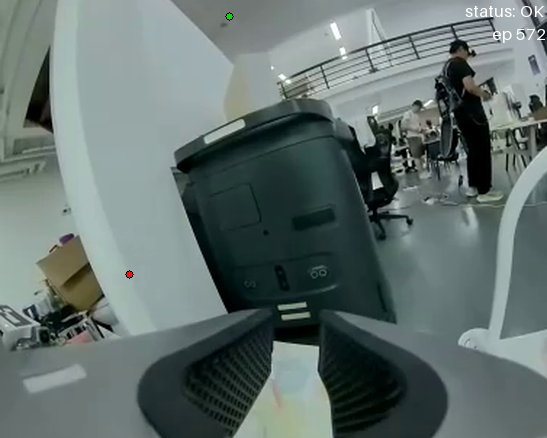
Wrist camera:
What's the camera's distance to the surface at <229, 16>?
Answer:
4.21 m
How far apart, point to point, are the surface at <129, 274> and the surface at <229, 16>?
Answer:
6.41 m
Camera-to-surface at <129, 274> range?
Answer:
0.48 m
